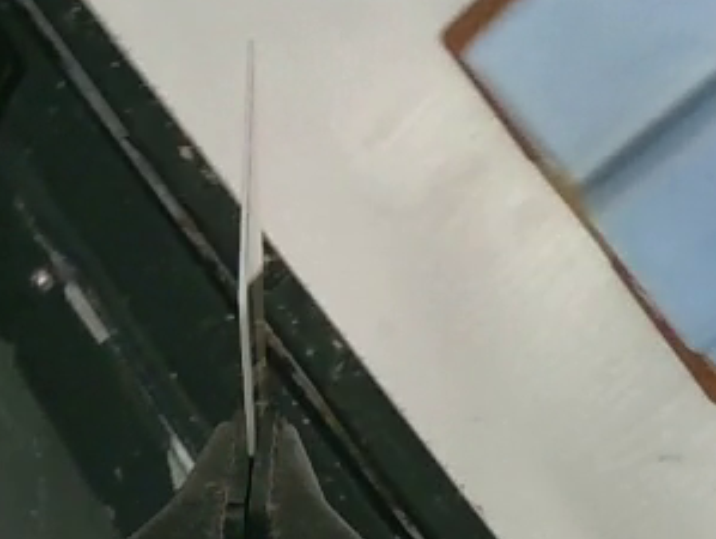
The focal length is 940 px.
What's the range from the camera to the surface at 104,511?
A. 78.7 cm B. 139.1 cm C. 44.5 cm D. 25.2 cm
C
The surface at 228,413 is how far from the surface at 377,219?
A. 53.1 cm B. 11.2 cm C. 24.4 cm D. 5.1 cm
B
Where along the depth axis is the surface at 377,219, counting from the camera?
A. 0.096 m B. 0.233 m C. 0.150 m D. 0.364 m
D
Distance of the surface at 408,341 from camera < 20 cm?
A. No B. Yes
A
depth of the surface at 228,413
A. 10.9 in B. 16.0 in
B
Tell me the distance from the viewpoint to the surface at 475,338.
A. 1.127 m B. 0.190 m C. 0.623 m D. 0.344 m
D
